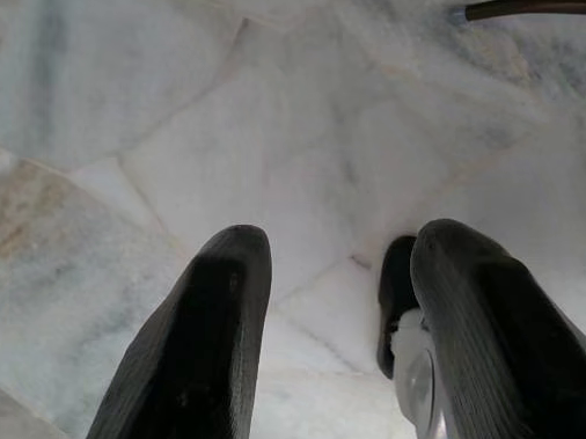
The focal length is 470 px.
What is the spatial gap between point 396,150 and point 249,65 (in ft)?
0.823

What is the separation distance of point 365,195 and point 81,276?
0.441 m

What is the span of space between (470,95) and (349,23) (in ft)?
0.676

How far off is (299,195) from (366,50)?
23.4cm

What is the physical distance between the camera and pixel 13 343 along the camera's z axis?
2.424ft

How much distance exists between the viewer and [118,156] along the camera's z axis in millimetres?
724

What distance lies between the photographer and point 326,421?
2.250ft

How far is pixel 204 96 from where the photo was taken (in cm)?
71.1

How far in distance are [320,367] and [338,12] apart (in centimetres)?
52.0

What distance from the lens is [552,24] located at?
667mm

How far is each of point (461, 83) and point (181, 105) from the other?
0.413 metres

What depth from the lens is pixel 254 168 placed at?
70.0cm

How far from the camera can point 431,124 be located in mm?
675

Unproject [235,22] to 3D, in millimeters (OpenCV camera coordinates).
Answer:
(-86, -295, 710)

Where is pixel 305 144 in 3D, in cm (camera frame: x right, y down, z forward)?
(1.8, -11.0, 69.2)

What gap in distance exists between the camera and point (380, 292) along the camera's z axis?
2.227 feet

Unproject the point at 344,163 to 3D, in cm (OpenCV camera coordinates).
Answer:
(7.5, -8.0, 68.6)

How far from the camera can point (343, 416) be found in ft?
2.242
